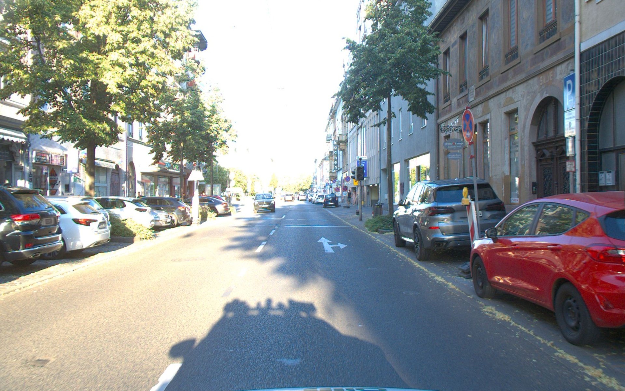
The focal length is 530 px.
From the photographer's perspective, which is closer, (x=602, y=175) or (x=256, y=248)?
(x=602, y=175)

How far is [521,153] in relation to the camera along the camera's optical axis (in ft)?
53.7

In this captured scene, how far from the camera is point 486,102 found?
19.3m

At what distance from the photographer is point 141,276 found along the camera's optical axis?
10072mm

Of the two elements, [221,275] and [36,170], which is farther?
[36,170]

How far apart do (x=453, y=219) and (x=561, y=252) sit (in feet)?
18.3

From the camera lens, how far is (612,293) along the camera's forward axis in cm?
496

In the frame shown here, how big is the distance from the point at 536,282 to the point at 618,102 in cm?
760

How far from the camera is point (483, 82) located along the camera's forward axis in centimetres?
1945

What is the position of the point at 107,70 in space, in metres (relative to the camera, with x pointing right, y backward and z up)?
(-6.24, -15.59, 3.43)

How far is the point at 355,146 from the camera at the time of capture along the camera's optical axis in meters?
64.0

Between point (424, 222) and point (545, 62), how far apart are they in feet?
20.9

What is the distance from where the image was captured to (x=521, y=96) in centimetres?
1621

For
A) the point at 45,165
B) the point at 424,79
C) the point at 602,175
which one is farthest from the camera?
the point at 45,165

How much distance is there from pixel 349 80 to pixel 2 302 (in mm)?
16134

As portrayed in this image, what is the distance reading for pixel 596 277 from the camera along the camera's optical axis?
5.07 meters

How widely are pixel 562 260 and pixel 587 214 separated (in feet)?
1.72

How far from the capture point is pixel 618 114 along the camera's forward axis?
11862 millimetres

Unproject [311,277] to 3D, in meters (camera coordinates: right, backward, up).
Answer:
(-0.12, -9.61, -1.49)

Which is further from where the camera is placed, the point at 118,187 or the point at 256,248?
the point at 118,187

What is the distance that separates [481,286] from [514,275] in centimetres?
113

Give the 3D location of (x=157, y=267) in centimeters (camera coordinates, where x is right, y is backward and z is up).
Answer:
(-344, -1126, -153)

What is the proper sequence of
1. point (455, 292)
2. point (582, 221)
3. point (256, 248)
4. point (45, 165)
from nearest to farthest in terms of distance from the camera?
point (582, 221), point (455, 292), point (256, 248), point (45, 165)
